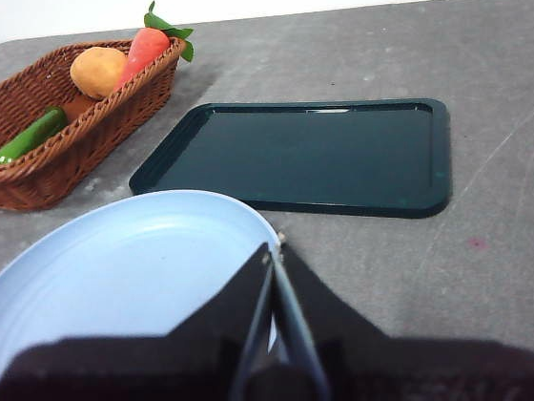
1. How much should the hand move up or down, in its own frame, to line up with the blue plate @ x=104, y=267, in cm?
10.4 cm down
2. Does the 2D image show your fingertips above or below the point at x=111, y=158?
below
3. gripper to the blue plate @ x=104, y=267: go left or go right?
left
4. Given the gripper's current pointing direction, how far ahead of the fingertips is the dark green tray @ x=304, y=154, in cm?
25.9 cm
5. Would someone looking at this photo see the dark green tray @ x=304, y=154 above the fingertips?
yes
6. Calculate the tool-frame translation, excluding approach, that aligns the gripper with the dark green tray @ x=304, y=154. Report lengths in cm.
2.7 cm to the right / 5.3 cm down
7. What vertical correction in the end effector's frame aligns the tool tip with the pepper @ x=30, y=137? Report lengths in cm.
4.9 cm down
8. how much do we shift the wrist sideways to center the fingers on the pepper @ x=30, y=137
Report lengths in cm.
23.7 cm to the left
